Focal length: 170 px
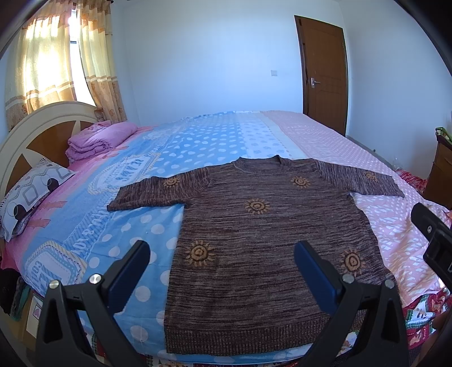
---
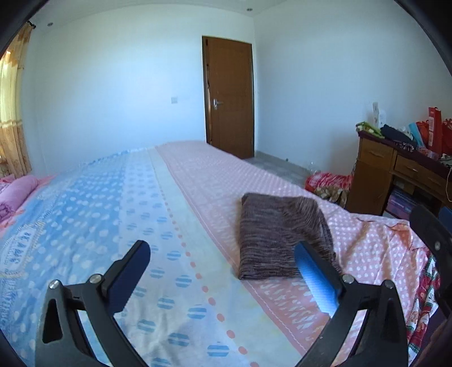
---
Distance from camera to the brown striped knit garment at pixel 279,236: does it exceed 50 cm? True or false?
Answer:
False
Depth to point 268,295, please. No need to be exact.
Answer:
25 cm
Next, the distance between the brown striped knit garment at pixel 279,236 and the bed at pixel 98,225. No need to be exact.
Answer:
50 cm
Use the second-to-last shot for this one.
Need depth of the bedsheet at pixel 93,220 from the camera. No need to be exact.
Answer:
39 cm
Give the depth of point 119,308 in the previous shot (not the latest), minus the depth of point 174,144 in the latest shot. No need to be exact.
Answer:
-133 cm
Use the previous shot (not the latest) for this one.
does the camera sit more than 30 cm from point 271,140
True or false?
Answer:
True
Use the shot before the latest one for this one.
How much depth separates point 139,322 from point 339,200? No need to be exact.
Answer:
16 cm
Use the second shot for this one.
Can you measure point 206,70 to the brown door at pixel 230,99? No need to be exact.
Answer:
59 cm
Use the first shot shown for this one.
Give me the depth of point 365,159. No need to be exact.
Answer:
52 cm
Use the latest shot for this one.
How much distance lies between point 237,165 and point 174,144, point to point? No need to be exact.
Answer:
76 cm
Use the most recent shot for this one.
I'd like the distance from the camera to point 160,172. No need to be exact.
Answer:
78 cm
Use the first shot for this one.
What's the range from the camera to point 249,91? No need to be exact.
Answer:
210 cm
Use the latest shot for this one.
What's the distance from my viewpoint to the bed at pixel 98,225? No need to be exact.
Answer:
43 cm
